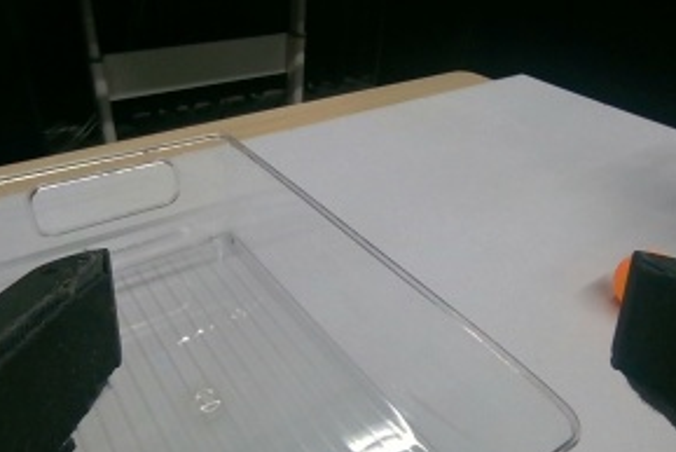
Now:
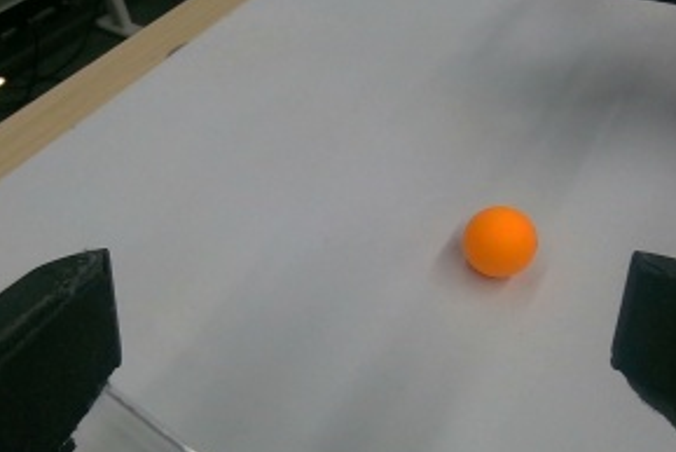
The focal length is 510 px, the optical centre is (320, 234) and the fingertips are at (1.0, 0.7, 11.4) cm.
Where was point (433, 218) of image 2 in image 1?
[583, 262]
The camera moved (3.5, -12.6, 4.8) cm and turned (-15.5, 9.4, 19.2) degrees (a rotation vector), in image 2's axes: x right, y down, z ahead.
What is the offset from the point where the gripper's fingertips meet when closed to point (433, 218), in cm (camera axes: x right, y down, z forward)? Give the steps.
Match in image 1: (583, 262)
Lens distortion: small
Without the rotation = (583, 262) rotated by (15.5, -9.4, -19.2) degrees = (466, 54)
Disparity in y = 54 - 218 = -164 px
Pixels from centre = 54 - 234 = -180 px
Depth = (focal length * move down - pixels from centre * move ahead) / disparity = (510 * (-12.6) - (-180) * 4.8) / (-164) = (-6426 - (-864)) / (-164) = -5562 / (-164) = 33.9 cm
Right of the camera = (x - centre x) * depth / focal length = (433 - 320) * 33.9 / 510 = 7.5 cm
Down from the camera = (y - centre y) * depth / focal length = (218 - 234) * 33.9 / 510 = -1.1 cm
Offset = (right, down, depth) - fingertips = (7.5, -1.1, 33.9) - (1.0, 0.7, 11.4) = (6.5, -1.8, 22.5) cm
Is that point where the fingertips would close? no
